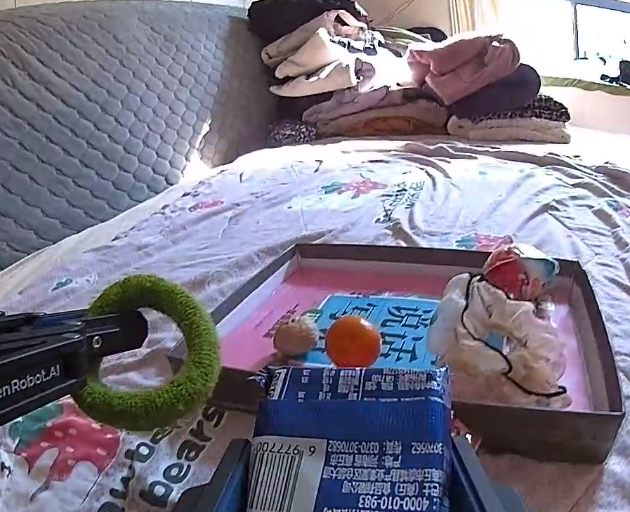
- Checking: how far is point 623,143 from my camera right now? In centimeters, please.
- about 110.6cm
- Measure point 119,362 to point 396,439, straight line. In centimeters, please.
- about 33.3cm
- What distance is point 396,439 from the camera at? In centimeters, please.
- about 9.2cm
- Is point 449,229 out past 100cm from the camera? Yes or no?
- no
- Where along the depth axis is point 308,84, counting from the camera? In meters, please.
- about 1.343m
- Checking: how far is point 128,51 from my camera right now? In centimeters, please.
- about 95.4cm
